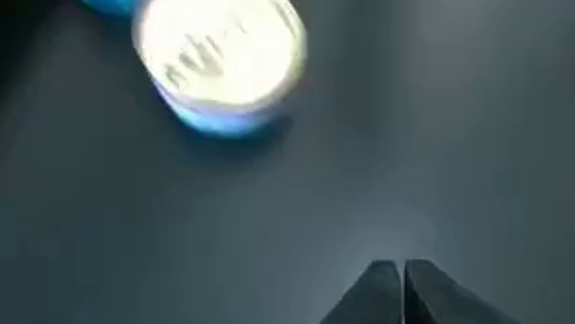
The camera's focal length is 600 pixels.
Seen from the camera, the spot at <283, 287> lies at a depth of 12.8 inches.
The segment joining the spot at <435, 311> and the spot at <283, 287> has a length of 9.8 inches.
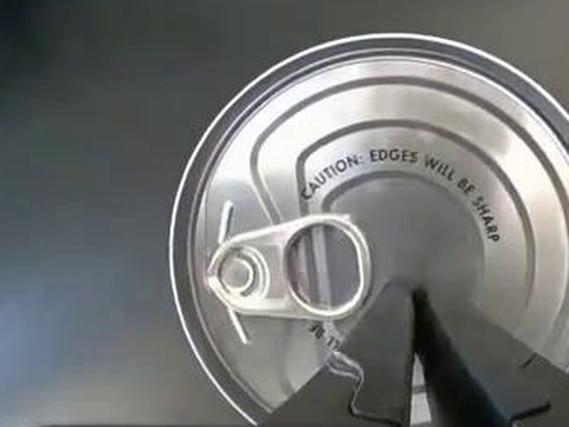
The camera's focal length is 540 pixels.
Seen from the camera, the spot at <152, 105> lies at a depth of 4.5 inches.
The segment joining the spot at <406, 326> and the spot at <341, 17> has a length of 2.4 inches.
